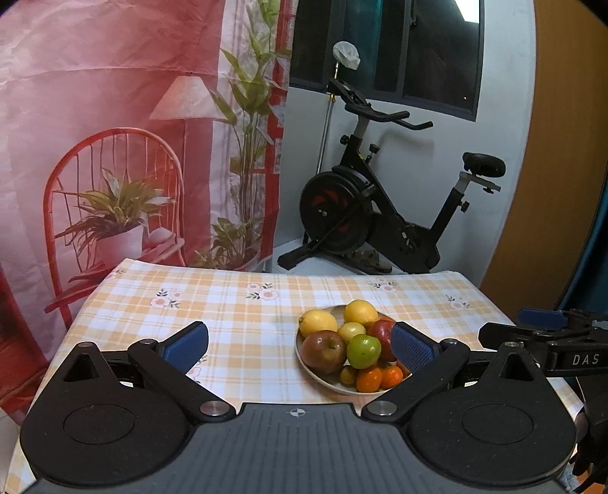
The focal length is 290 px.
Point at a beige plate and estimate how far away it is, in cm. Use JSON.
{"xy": [323, 376], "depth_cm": 37.4}
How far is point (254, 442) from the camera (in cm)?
4.9
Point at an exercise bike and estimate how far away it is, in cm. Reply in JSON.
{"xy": [380, 213], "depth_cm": 138.2}
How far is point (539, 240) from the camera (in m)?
0.671
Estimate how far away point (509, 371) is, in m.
0.072
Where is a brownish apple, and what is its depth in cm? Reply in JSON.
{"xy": [323, 351], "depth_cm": 35.6}
